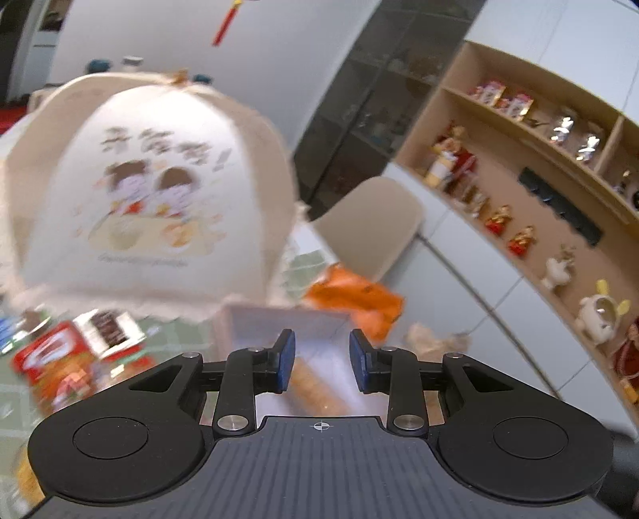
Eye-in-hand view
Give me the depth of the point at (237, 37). 53.1 inches
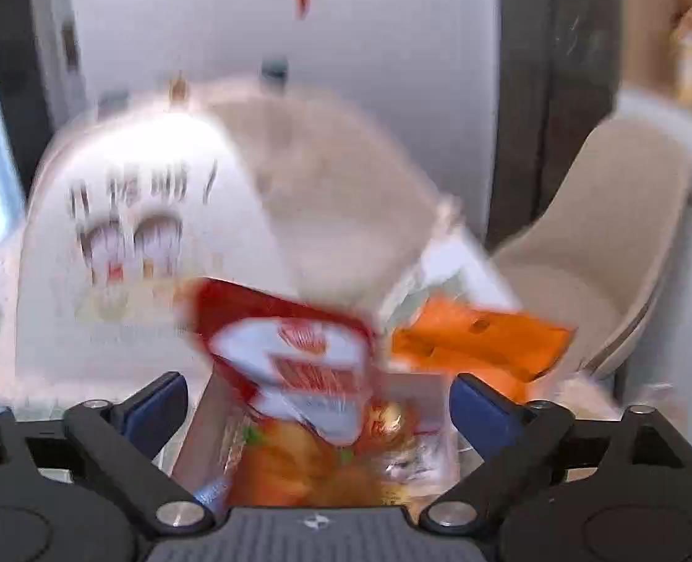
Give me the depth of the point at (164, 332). 17.8 inches
